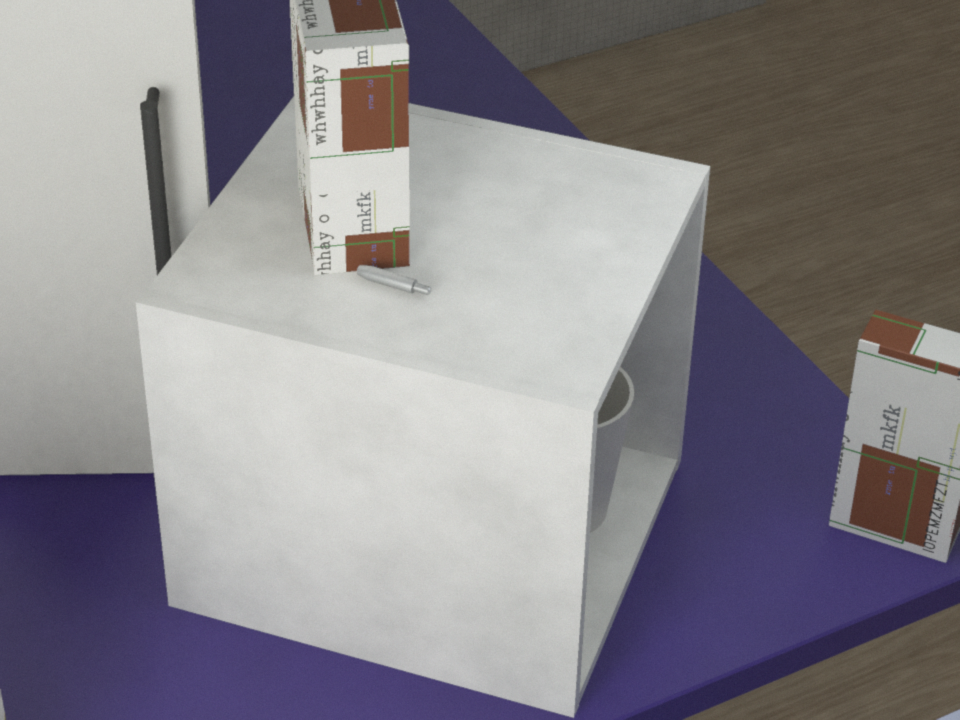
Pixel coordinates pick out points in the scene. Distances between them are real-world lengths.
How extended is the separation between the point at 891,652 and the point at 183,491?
1524 mm

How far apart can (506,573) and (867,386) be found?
29.6 cm

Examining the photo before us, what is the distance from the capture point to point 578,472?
1.311 m

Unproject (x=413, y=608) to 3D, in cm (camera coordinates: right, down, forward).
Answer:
(-4.3, 16.2, 143.6)

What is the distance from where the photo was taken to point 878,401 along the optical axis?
150.3 cm

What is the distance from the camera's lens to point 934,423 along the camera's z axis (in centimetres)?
149.3

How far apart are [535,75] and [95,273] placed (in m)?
2.336

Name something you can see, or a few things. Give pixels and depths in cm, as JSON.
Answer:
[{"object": "plug", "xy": [392, 280], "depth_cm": 135.8}]

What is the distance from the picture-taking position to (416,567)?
1411 mm

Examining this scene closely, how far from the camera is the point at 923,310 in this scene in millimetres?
3289

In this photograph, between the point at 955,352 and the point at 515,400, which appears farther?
the point at 955,352

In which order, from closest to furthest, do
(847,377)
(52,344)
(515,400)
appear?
(515,400)
(52,344)
(847,377)

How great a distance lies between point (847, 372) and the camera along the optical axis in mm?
3176

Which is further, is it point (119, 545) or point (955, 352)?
point (119, 545)

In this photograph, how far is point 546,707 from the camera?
4.764 feet

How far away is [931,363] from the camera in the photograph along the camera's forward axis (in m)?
1.464

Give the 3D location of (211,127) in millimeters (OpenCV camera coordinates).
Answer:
(-240, -208, 1970)

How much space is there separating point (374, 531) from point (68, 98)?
0.339m
